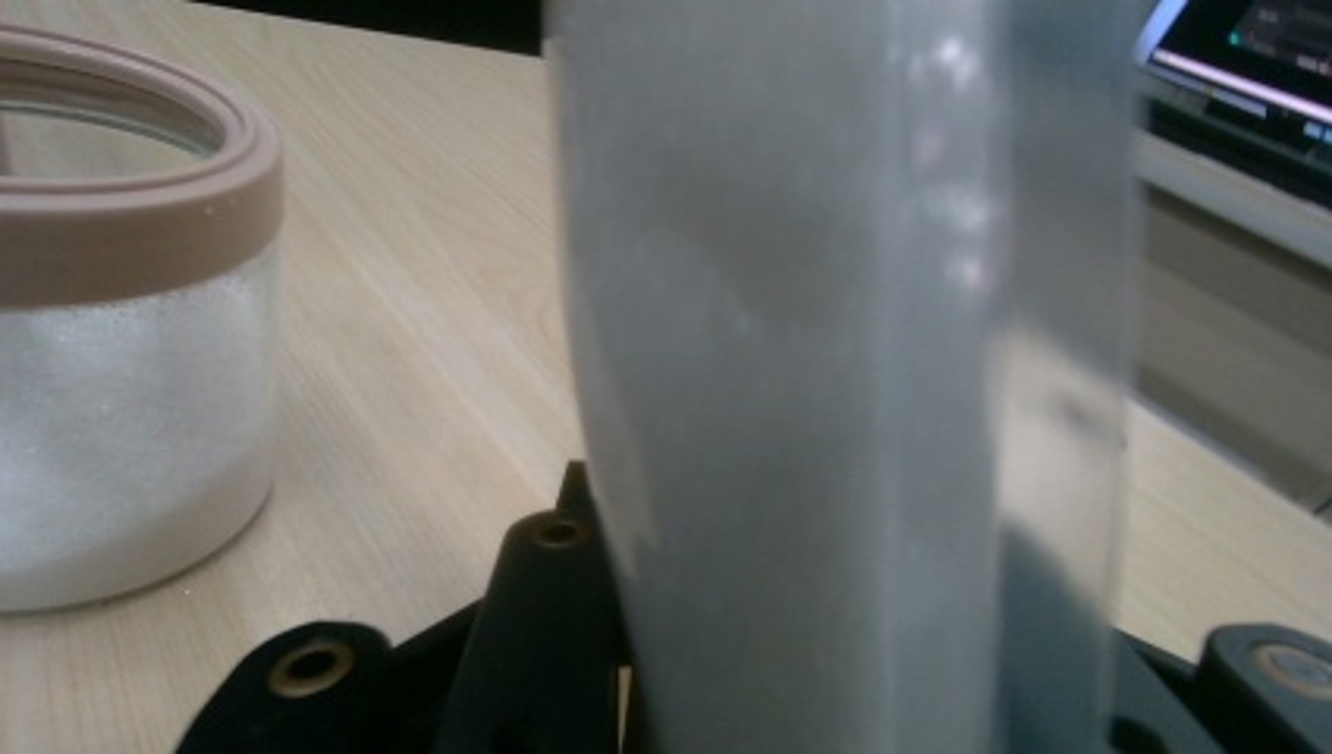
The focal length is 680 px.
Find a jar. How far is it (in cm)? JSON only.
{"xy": [127, 331], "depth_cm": 11.1}
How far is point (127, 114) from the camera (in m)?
0.139
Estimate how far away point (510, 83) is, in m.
0.518
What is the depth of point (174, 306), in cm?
11.5
